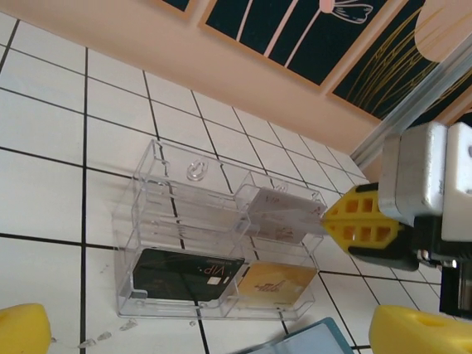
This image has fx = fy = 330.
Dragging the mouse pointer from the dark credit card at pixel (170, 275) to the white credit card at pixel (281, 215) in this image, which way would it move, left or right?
Right

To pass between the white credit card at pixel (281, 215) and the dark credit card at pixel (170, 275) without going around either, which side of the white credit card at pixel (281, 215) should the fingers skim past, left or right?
Left

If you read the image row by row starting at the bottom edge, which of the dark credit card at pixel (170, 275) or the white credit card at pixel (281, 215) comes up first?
The dark credit card

